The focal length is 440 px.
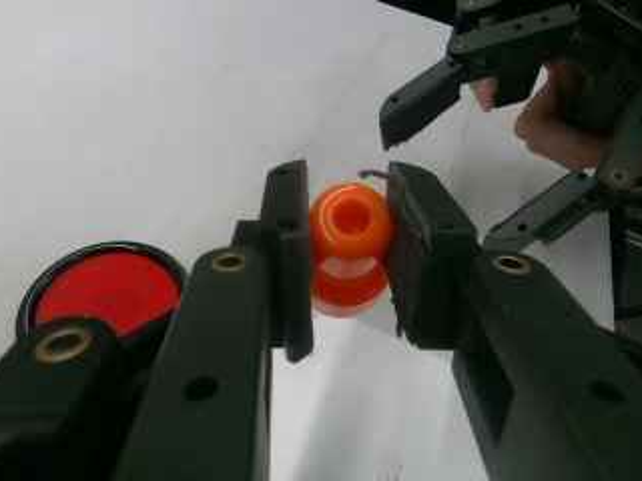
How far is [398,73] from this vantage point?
1.165 feet

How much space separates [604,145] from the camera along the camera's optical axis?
8.31 inches

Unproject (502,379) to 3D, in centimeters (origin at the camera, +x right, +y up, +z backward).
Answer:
(3.1, -2.4, -7.5)

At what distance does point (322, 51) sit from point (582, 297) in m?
0.262

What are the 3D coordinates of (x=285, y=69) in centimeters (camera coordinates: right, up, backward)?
(-2.7, 13.1, -33.1)

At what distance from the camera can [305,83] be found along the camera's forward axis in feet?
1.063

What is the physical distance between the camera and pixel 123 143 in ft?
0.835

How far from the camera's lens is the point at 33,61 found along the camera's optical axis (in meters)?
0.285

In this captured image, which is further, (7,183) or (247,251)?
(7,183)

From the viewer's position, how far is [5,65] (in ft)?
0.910

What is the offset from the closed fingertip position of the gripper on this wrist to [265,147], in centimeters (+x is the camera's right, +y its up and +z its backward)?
(-3.8, 5.4, -16.6)

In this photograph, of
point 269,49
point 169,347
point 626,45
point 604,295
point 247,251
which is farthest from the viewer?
point 269,49

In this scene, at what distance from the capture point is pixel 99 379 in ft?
0.182

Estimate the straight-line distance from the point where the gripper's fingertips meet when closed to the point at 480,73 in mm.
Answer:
116

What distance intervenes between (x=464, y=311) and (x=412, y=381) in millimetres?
123

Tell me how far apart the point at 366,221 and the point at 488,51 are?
0.364ft

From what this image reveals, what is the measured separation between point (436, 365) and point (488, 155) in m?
0.172

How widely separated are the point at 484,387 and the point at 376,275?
41 mm

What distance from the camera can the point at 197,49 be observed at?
0.328 m

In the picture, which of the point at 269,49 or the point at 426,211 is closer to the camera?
the point at 426,211

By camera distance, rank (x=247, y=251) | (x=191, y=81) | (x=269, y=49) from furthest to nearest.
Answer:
1. (x=269, y=49)
2. (x=191, y=81)
3. (x=247, y=251)

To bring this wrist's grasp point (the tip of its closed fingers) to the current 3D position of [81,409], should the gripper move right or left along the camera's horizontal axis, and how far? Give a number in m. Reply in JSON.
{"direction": "left", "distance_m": 0.032}

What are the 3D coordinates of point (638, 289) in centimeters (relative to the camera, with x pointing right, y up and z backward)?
(86.9, -13.5, -118.8)

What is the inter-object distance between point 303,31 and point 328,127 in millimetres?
128

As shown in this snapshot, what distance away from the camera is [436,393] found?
19.4 centimetres

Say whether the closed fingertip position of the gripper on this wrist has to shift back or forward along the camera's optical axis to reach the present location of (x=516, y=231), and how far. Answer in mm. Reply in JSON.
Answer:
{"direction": "forward", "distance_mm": 38}

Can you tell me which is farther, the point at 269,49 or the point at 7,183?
the point at 269,49
